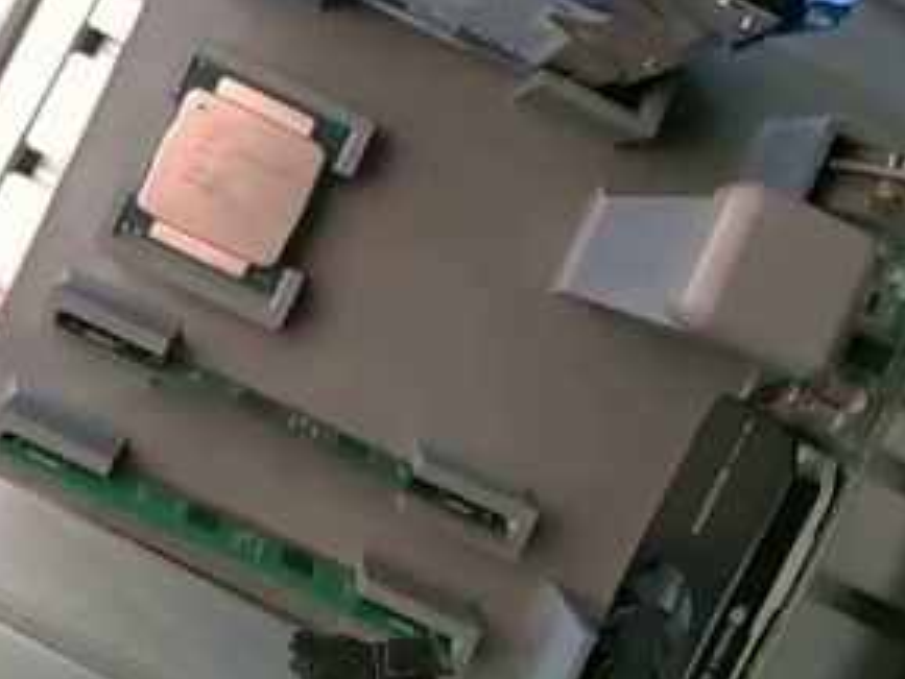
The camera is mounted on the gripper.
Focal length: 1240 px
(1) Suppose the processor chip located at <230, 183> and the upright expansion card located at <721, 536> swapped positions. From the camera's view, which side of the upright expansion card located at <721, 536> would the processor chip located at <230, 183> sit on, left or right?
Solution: right
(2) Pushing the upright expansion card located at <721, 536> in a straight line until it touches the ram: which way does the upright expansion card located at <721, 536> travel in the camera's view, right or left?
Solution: left
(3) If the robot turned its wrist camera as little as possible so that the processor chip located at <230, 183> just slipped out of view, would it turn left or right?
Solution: right
